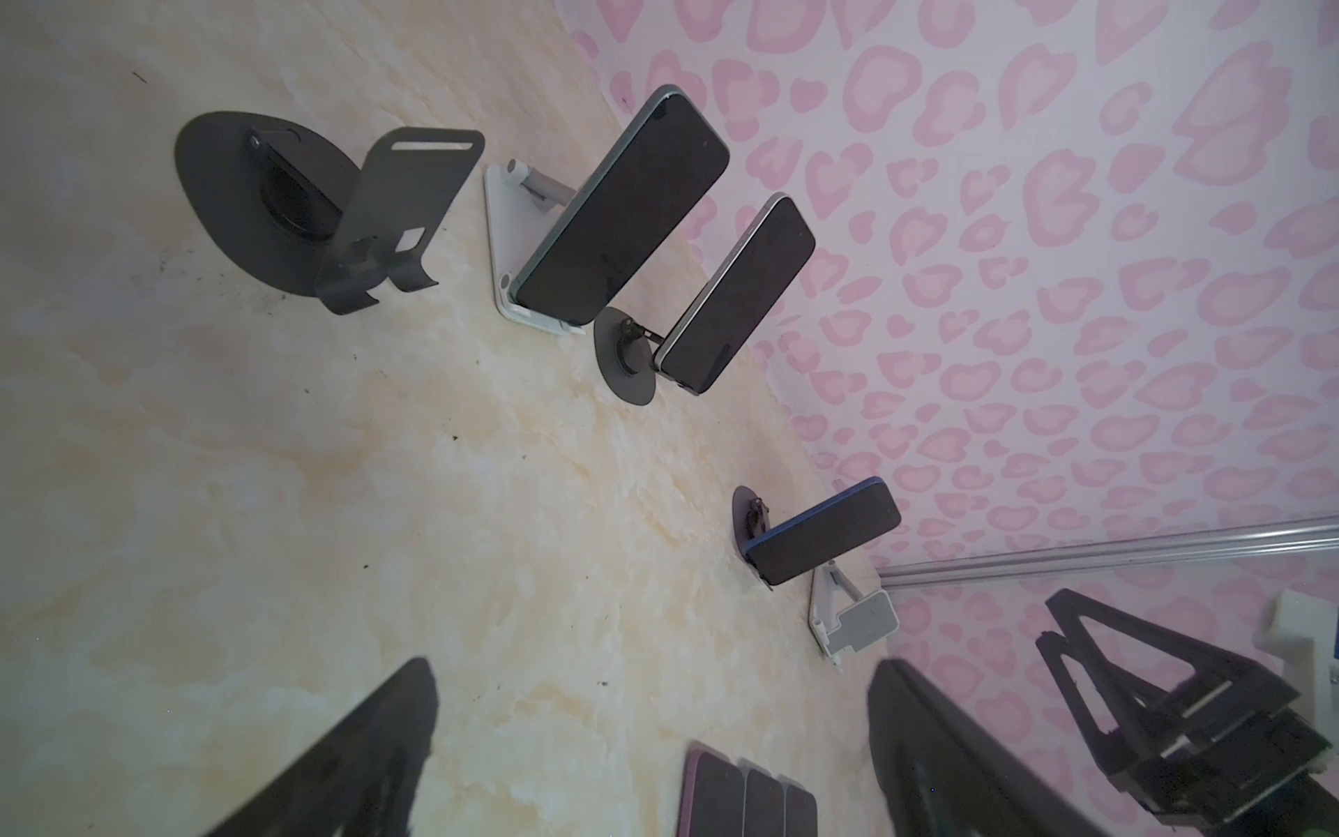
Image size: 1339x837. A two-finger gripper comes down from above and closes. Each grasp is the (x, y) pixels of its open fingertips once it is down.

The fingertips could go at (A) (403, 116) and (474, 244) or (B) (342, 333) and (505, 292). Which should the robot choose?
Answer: A

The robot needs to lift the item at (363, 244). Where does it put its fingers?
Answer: [[294, 186], [483, 187]]

